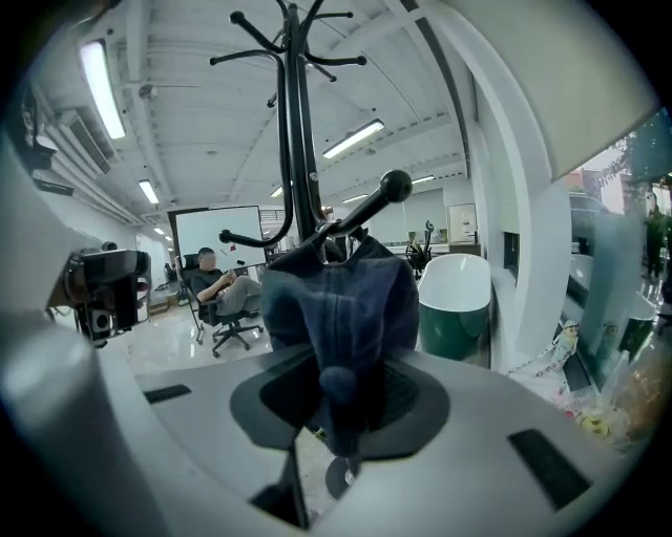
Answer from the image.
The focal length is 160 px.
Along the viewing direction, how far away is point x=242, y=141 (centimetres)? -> 207.5 cm
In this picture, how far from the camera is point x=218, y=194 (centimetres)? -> 395.7 cm
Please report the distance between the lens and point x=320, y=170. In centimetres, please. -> 383.6 cm
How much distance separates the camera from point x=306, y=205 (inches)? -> 7.5 in
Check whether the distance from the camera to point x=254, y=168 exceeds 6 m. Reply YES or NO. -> NO
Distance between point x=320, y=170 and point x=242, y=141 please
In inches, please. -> 85.5 in
